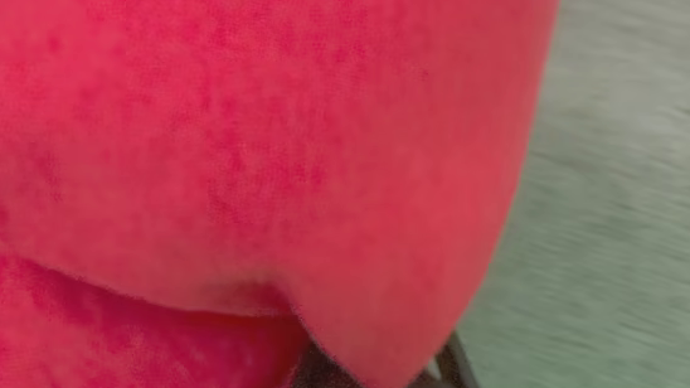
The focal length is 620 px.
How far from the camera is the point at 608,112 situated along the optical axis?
5.14 inches

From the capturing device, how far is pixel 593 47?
0.438ft

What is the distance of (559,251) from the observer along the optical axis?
12.8cm

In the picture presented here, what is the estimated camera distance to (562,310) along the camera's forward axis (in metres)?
0.126

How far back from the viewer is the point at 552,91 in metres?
0.133

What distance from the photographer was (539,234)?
12.9 cm

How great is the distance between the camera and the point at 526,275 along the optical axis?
0.420ft

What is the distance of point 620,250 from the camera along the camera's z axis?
12.5cm
